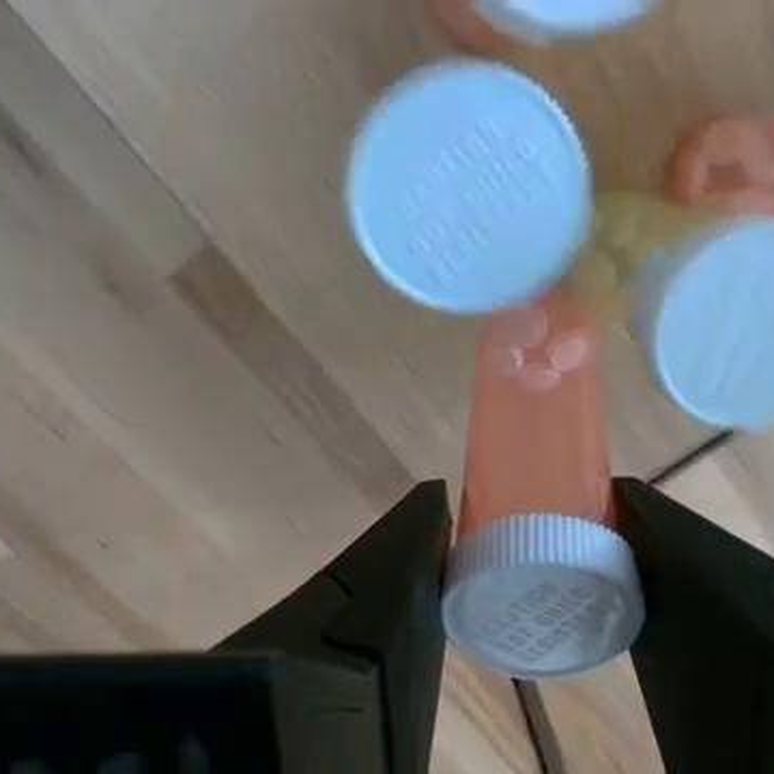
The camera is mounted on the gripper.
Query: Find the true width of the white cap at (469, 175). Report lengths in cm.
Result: 2.5
